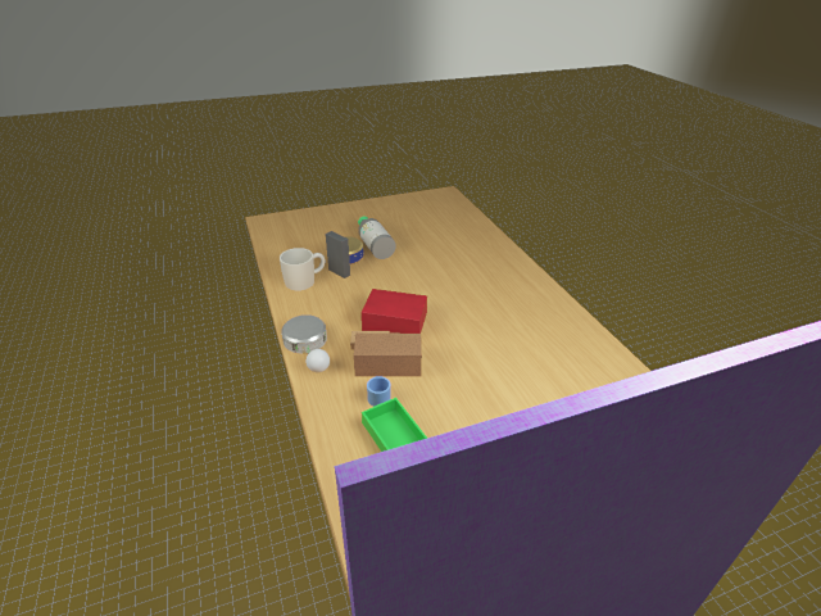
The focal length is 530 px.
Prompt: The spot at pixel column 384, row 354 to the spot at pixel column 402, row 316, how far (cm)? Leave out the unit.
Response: 12

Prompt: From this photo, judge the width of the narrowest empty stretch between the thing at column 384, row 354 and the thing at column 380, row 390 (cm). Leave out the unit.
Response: 3

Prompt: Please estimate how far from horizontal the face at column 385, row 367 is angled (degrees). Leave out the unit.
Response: 90

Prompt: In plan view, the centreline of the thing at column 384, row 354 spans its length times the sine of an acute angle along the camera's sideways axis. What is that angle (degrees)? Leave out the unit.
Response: 89

